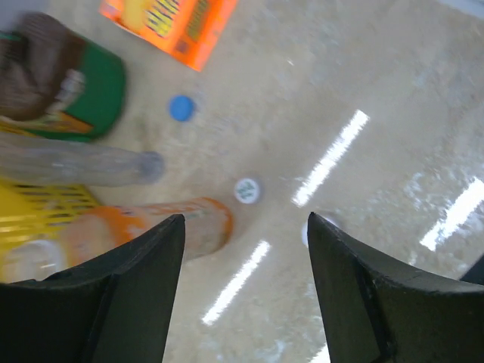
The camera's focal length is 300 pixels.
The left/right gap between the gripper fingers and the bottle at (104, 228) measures 9 cm left.
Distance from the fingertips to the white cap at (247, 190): 19 cm.
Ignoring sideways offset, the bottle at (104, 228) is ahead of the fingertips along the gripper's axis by 2 cm.
